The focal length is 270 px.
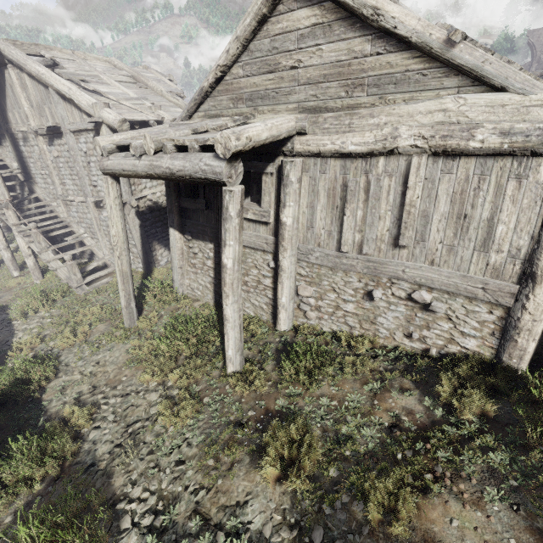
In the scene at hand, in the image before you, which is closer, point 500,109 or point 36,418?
point 500,109

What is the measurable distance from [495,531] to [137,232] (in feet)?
42.3

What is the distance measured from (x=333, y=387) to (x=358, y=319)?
186cm

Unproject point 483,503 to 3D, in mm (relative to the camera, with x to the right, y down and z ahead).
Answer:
(2557, 2803, 3279)

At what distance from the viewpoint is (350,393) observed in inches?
210

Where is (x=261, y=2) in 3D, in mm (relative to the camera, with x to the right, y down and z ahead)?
(-191, -5270, 5328)

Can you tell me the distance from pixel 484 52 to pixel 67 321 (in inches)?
527

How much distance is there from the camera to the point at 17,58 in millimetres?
10617

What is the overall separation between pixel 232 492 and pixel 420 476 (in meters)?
2.73

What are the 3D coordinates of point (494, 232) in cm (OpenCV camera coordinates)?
(377, -67, 460)

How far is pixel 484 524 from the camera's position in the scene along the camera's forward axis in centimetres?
308

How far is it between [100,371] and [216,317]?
350 centimetres

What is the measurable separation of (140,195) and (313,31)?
30.0ft

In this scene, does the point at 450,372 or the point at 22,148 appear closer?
the point at 450,372

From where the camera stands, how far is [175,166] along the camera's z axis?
18.0 feet

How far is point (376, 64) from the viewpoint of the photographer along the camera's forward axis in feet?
16.0

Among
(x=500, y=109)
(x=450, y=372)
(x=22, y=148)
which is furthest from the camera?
(x=22, y=148)

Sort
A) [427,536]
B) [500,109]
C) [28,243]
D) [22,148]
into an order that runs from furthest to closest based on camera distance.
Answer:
[22,148] → [28,243] → [500,109] → [427,536]

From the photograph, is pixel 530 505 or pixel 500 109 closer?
pixel 530 505

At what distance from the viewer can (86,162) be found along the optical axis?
1148 cm

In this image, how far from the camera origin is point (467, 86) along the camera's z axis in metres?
4.33

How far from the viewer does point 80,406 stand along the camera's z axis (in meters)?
6.66

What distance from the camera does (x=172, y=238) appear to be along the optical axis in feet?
31.4
